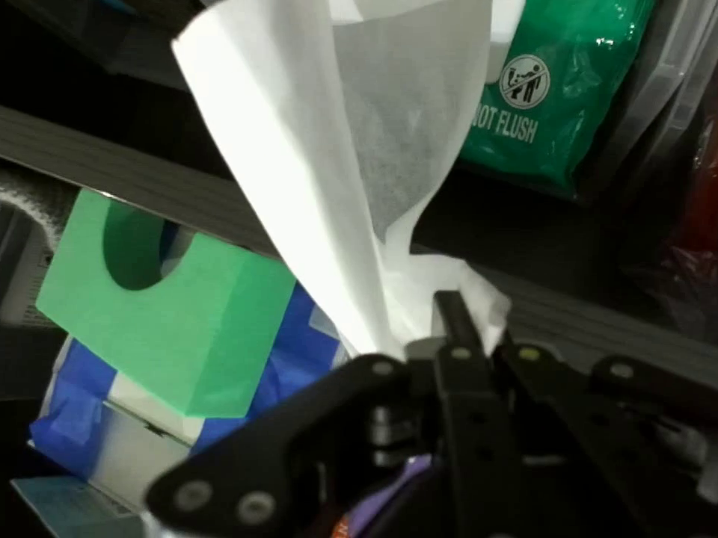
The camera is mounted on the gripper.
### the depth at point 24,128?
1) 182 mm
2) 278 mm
2

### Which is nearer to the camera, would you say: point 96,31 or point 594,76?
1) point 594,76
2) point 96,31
1

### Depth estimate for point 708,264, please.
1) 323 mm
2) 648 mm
1

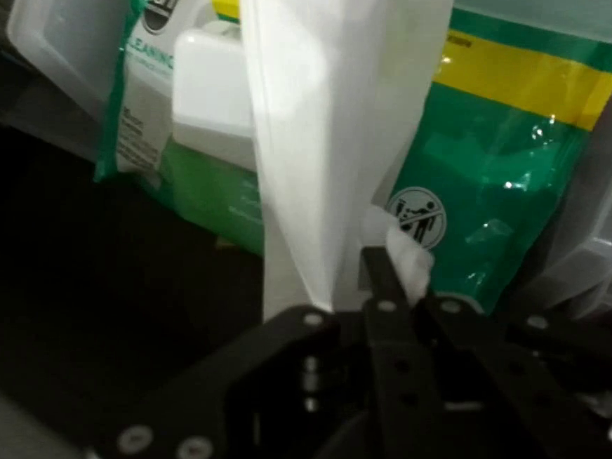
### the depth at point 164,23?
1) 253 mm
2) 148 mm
1

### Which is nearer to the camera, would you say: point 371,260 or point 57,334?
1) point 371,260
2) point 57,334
1

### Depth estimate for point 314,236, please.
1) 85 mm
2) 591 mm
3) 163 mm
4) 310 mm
3

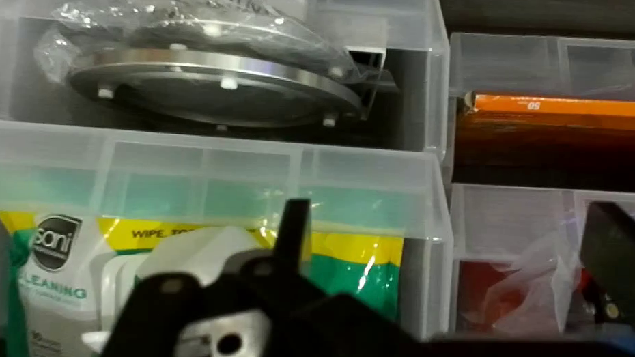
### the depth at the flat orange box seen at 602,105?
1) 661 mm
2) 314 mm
2

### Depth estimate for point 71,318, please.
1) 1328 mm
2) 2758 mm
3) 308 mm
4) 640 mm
3

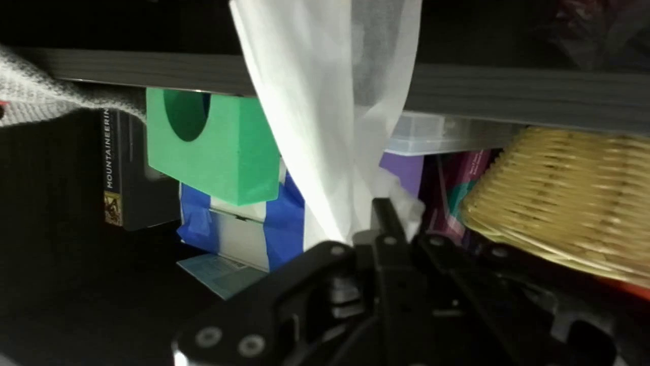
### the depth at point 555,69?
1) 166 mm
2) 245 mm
1

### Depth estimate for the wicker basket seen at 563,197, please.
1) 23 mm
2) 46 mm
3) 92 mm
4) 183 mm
4

